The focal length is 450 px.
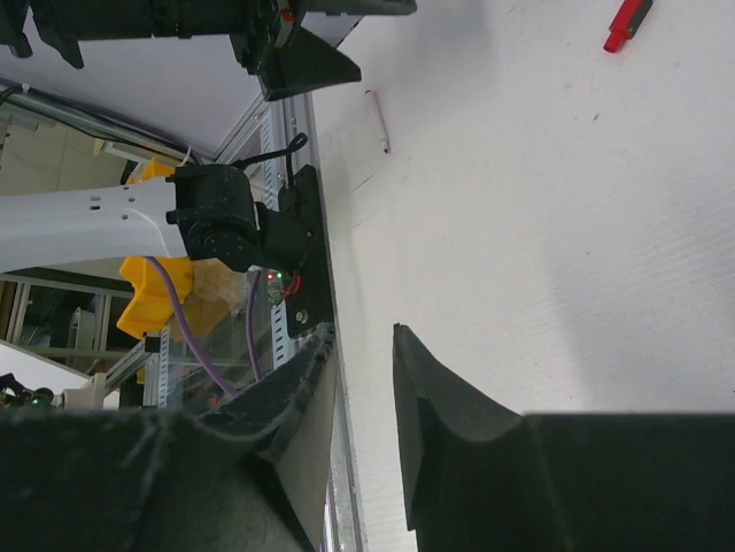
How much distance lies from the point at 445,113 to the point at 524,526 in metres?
0.39

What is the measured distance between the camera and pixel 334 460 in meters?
0.41

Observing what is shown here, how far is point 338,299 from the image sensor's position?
44.8 centimetres

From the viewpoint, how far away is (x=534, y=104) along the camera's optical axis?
0.32 metres

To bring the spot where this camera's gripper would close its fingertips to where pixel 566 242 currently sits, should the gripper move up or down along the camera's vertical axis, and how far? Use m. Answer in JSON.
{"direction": "up", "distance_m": 0.041}

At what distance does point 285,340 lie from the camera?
507 mm

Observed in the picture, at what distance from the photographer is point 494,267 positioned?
1.054 ft

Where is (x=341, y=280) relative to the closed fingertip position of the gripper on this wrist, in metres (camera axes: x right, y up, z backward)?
(-0.026, 0.017, -0.300)

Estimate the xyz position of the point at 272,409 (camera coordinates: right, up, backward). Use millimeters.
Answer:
(-17, -23, -78)

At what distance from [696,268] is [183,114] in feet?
2.32

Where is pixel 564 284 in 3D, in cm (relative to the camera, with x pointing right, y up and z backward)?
(12.3, -0.3, -28.0)

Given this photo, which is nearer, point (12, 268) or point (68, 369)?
point (12, 268)

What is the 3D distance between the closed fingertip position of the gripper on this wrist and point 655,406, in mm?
180

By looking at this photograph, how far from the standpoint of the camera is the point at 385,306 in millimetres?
397

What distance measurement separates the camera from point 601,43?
291 mm

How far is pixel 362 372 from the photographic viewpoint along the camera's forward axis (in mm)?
403

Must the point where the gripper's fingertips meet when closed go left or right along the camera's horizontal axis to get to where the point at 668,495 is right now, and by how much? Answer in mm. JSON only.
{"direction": "right", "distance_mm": 23}

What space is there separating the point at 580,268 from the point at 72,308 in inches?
114.56

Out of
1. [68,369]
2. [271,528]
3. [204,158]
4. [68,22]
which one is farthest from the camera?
[68,369]

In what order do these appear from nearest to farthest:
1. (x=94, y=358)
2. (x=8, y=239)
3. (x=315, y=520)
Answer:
(x=315, y=520), (x=8, y=239), (x=94, y=358)

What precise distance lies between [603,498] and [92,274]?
289.1 centimetres

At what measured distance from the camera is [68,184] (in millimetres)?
2503

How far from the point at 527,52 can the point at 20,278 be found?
2752 mm

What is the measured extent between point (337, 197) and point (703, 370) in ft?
1.17

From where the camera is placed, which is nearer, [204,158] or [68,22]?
[68,22]

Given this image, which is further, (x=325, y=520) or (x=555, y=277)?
(x=325, y=520)

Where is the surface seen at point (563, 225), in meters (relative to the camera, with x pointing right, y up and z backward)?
(0.126, 0.034, -0.288)
